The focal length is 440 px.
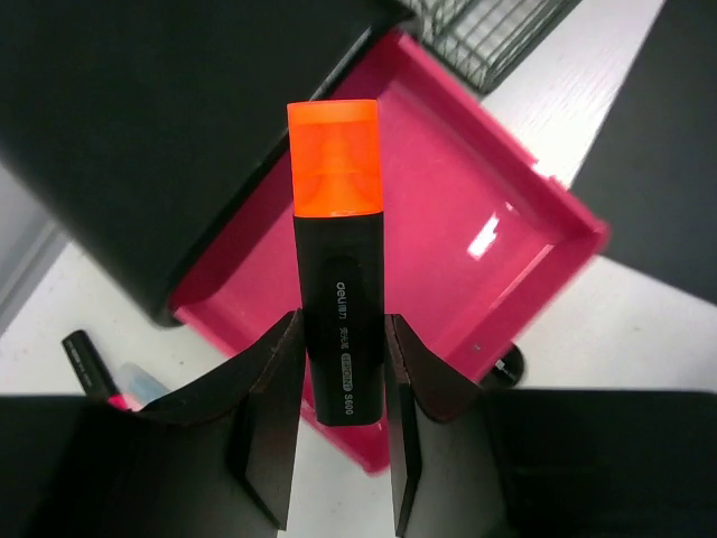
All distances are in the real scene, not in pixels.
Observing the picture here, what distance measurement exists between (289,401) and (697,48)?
387 millimetres

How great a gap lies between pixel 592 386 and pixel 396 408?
0.292 meters

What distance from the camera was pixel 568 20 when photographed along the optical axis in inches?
13.11

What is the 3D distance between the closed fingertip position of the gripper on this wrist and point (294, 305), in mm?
96

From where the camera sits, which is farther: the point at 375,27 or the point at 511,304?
the point at 511,304

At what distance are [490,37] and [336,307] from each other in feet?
1.014

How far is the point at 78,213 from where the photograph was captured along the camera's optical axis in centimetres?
20.1

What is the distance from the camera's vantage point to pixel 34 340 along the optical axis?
0.418m

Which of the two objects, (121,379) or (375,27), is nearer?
(375,27)

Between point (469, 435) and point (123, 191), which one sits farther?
point (123, 191)

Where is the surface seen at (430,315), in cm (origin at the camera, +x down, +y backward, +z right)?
(2.2, -24.1, 3.8)

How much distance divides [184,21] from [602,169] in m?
0.293

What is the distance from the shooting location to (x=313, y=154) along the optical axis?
11.8 cm

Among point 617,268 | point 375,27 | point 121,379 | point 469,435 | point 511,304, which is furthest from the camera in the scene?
point 121,379

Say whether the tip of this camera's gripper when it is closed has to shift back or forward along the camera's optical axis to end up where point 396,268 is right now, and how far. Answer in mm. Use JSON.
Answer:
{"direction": "forward", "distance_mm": 88}

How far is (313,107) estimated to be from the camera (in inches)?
4.53

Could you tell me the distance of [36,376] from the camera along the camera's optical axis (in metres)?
0.417

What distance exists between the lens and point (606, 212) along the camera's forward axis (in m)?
0.324

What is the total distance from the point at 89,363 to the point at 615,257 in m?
0.453

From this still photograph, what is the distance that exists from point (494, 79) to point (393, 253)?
19.6 cm

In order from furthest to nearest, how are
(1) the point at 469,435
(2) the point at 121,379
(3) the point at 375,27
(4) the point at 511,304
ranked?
(2) the point at 121,379 → (4) the point at 511,304 → (3) the point at 375,27 → (1) the point at 469,435

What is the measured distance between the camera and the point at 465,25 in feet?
1.133

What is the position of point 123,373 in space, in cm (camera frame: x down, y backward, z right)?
(9.1, -39.9, -21.8)

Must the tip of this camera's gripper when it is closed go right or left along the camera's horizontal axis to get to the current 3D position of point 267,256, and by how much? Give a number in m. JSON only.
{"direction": "left", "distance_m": 0.045}

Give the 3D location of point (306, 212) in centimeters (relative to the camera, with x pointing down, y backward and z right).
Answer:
(-1.7, -12.3, -1.5)

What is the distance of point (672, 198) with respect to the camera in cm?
31.6

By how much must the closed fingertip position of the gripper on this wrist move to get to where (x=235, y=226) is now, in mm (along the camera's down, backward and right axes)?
(-41, -75, -59)
